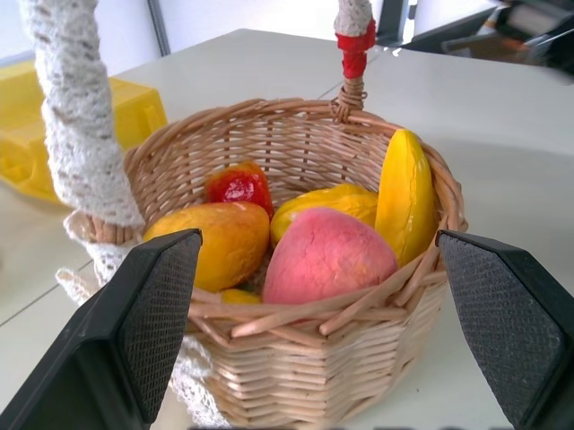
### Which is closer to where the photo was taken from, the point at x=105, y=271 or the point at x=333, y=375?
the point at x=105, y=271

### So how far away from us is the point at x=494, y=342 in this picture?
7.6 centimeters

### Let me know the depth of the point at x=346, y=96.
24.5 centimeters

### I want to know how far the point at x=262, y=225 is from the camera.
23.3 centimeters

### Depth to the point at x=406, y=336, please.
15.8 centimeters

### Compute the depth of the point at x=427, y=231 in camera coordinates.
18.4 centimeters

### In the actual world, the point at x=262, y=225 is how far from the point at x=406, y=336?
11.3 centimeters

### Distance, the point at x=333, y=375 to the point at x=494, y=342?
8.4 centimeters

